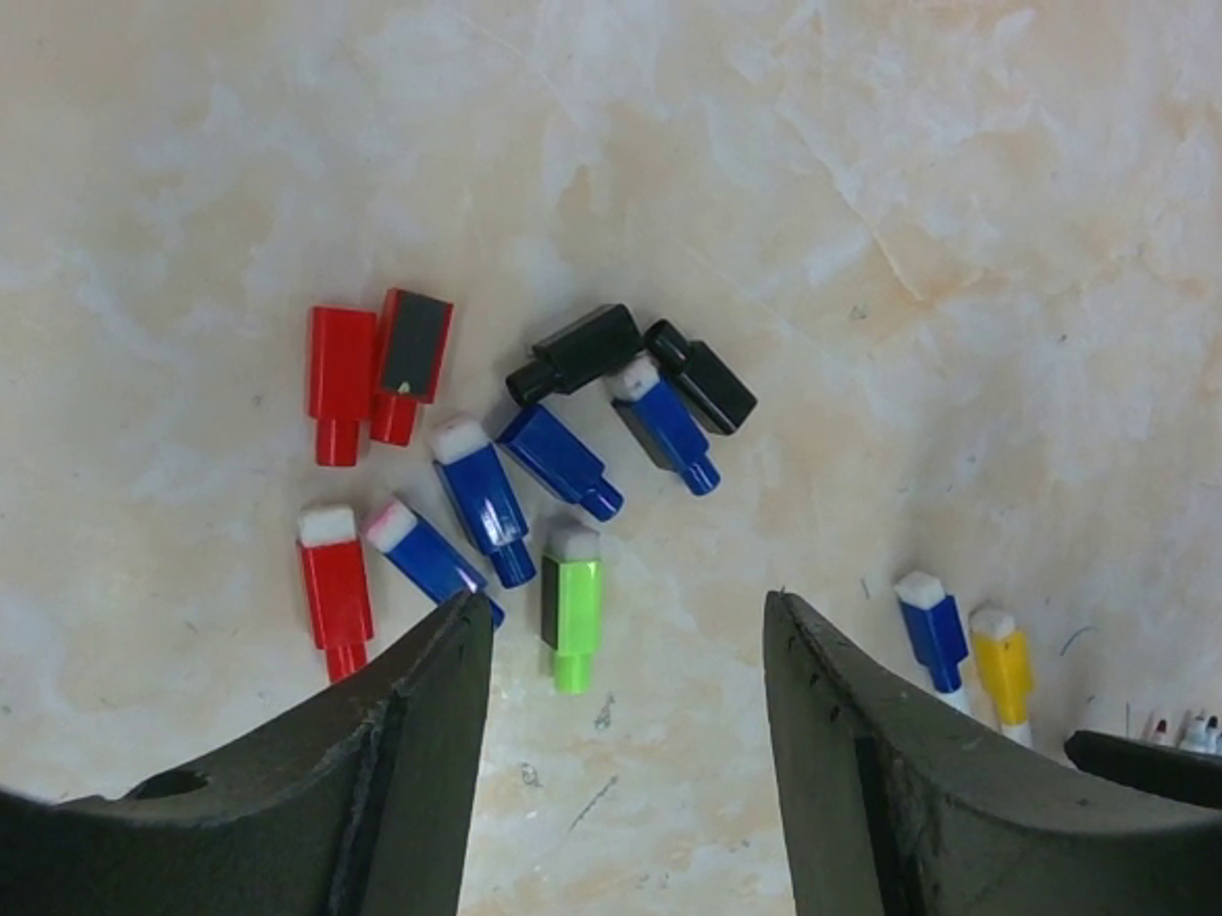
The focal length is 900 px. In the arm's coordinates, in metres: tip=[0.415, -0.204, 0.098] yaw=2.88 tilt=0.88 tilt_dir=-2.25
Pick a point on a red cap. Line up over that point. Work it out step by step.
Red cap: pixel (342, 327)
Where the gripper would land: (495, 557)
Error right in the image ≈ -0.035 m
Error up in the image ≈ 0.052 m
Image right, in the arm's axes = (cos(yaw), sin(yaw)) = (cos(2.88), sin(2.88)) = (-0.966, 0.259)
Image up, in the arm's axes = (-sin(yaw), cos(yaw)) = (-0.259, -0.966)
Move = error right * image right + error up * image up = -0.035 * (-0.966, 0.259) + 0.052 * (-0.259, -0.966) = (0.020, -0.059) m
Goal = tip + move = (0.415, -0.204) + (0.020, -0.059) = (0.435, -0.263) m
Length of the move = sqrt(0.020^2 + (-0.059)^2) = 0.062 m
Lined up before the move (within 0.02 m)? 0.062 >= 0.02, so no
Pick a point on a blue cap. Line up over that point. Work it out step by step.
Blue cap: pixel (540, 442)
Where the gripper would land: (495, 557)
Error right in the image ≈ 0.010 m
Error up in the image ≈ 0.028 m
Image right, in the arm's axes = (cos(yaw), sin(yaw)) = (cos(2.88), sin(2.88)) = (-0.966, 0.259)
Image up, in the arm's axes = (-sin(yaw), cos(yaw)) = (-0.259, -0.966)
Move = error right * image right + error up * image up = 0.010 * (-0.966, 0.259) + 0.028 * (-0.259, -0.966) = (-0.017, -0.024) m
Goal = tip + move = (0.415, -0.204) + (-0.017, -0.024) = (0.398, -0.228) m
Length of the move = sqrt((-0.017)^2 + (-0.024)^2) = 0.029 m
Lined up before the move (within 0.02 m)? 0.029 >= 0.02, so no
